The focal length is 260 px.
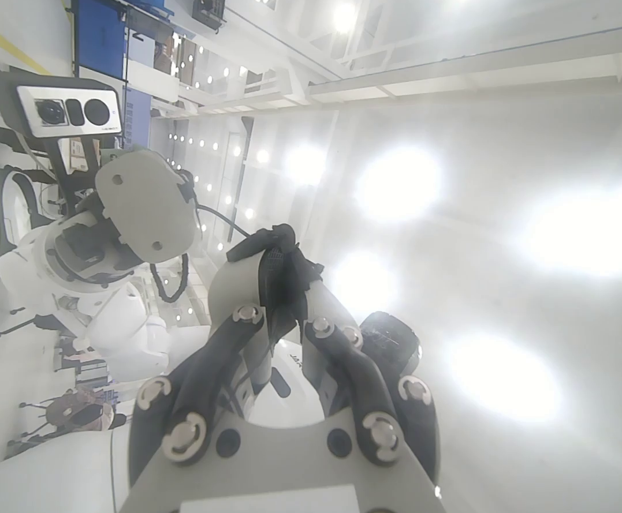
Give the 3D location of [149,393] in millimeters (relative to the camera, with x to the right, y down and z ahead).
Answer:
(-45, 38, 68)

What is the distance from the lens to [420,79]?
3.393 meters

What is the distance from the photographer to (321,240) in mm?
4999

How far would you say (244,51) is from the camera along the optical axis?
4451 millimetres

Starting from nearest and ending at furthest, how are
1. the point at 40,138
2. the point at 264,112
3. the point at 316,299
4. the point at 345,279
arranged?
the point at 316,299 → the point at 40,138 → the point at 345,279 → the point at 264,112

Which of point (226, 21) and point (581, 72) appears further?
point (226, 21)

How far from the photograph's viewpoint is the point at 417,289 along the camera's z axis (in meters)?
3.848

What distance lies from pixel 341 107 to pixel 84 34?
163.13 inches

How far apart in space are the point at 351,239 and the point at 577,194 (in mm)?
2657

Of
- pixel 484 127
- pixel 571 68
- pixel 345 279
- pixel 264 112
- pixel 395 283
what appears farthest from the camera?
pixel 264 112

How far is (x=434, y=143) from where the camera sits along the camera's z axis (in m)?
3.584

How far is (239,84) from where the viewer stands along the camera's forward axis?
5566 millimetres

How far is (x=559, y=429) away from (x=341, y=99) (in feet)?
17.081

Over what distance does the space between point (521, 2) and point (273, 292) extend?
13.760 feet

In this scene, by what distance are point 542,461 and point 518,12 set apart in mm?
4713

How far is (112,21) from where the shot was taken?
3.807 meters

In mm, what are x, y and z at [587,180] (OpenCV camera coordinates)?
(2586, -709, 2662)

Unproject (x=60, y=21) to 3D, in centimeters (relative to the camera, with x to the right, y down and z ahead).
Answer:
(-346.3, -323.9, 330.8)

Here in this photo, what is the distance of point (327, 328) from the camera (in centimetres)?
9.3

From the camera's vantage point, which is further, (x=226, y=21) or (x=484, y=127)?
(x=226, y=21)

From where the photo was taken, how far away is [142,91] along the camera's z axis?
15.437 ft

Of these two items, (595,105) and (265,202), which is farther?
(265,202)

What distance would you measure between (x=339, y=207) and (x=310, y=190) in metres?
0.745
